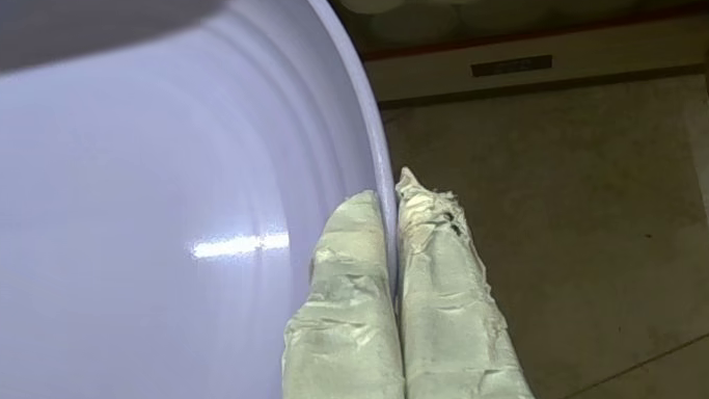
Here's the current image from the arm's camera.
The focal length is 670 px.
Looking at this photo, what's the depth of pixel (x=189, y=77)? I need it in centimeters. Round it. 17 cm from the camera.
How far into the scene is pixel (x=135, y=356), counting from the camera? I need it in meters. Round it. 0.16 m.
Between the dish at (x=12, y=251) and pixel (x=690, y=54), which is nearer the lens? The nearer one is the dish at (x=12, y=251).
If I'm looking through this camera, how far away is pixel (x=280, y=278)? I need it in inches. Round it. 6 in, roughly.
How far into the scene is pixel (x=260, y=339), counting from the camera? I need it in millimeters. The camera is 154 mm from pixel (x=260, y=339).
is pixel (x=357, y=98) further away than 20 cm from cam No.
